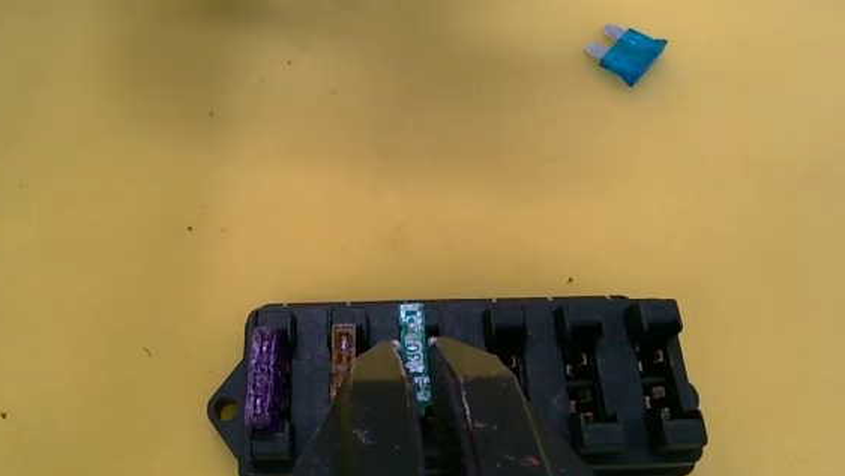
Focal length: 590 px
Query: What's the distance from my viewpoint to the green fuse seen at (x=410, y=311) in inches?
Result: About 5.0 inches
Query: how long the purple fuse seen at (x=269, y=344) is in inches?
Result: About 0.8 inches
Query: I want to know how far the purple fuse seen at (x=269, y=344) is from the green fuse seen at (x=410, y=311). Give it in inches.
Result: About 1.2 inches
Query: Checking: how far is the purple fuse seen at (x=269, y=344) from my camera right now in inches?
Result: About 4.8 inches
